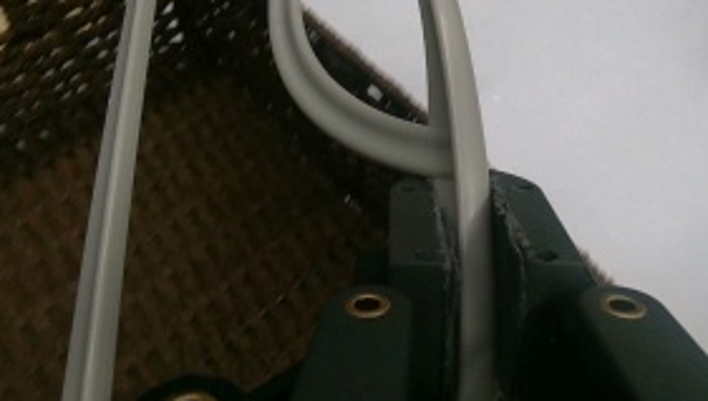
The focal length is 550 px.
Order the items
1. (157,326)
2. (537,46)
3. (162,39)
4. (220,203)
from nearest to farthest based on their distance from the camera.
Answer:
(157,326) < (220,203) < (162,39) < (537,46)

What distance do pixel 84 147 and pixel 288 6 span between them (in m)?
0.26

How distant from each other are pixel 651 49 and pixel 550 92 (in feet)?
0.37

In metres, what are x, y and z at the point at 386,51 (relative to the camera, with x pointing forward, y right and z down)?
(0.413, 0.026, -0.113)

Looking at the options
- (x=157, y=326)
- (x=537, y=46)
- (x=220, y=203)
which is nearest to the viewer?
(x=157, y=326)

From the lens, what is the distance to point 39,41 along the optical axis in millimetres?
321

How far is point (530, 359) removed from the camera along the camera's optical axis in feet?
0.24

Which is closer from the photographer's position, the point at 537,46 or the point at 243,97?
the point at 243,97

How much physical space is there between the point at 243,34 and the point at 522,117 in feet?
0.66

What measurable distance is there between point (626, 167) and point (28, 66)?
1.248ft

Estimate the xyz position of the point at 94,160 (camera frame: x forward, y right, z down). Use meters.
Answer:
(0.347, -0.155, -0.025)

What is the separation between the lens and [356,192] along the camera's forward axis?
32.3 centimetres

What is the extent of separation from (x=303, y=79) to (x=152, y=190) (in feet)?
0.77

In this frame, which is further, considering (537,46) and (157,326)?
(537,46)

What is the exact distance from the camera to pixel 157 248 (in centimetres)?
31.7

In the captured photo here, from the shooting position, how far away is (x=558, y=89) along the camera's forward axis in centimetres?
40.2

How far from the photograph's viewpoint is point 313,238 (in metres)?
0.32

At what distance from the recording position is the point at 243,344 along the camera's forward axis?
0.29 m

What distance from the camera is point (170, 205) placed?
33.0 centimetres

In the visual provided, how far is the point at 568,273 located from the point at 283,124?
0.29 m

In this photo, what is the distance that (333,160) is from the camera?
32.6 centimetres

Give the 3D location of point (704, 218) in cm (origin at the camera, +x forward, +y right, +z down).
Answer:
(34.8, 23.8, 1.2)

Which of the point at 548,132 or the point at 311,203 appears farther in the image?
the point at 548,132
